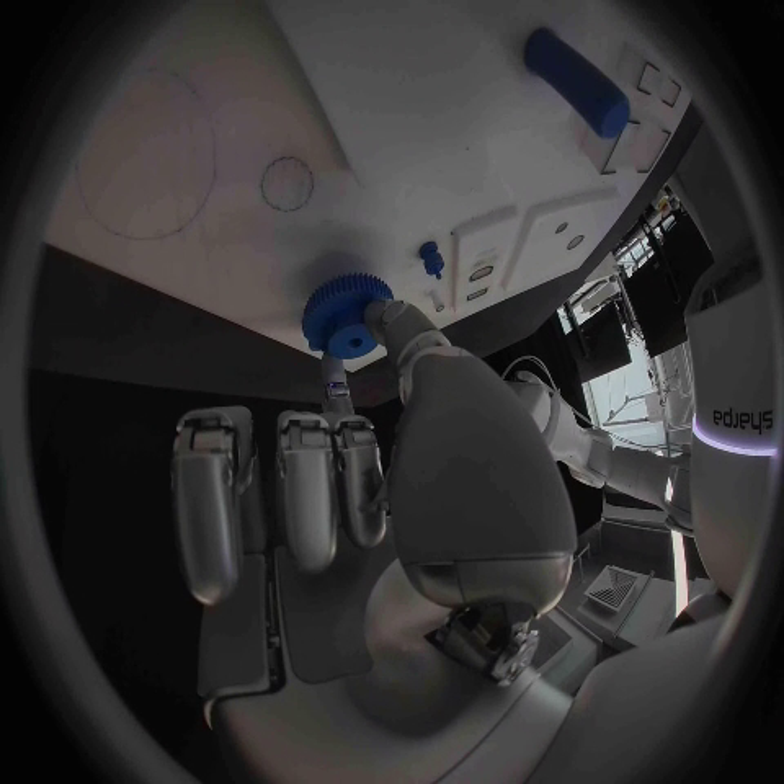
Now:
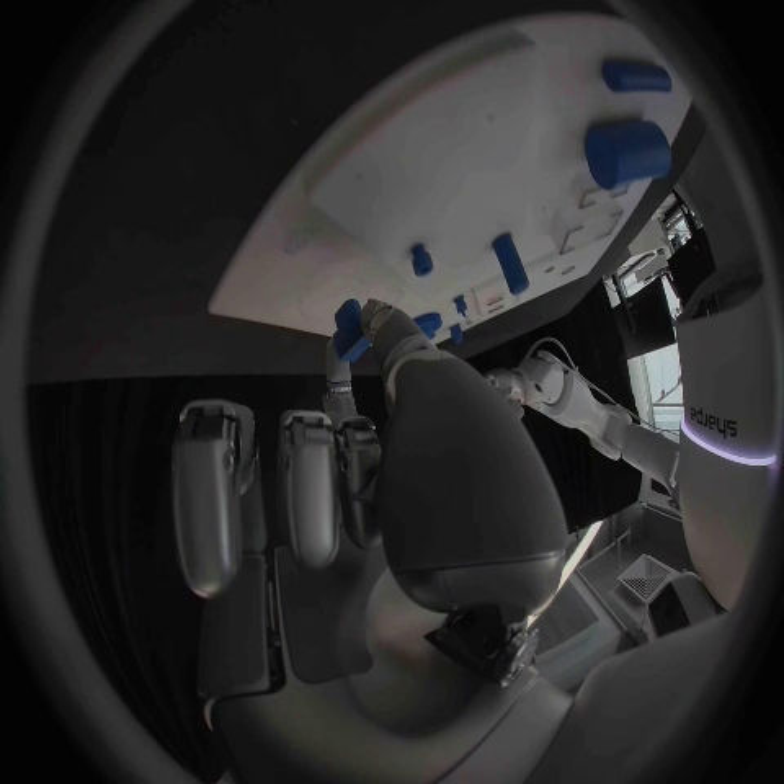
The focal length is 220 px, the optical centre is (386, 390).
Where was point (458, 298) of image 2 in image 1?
[428, 246]
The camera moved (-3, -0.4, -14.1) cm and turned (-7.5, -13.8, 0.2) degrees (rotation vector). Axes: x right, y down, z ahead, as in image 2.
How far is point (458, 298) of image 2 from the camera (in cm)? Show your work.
Match in image 1: (428, 246)
Lens distortion: too large to triangulate
Estimated depth ≈ 25.6 cm
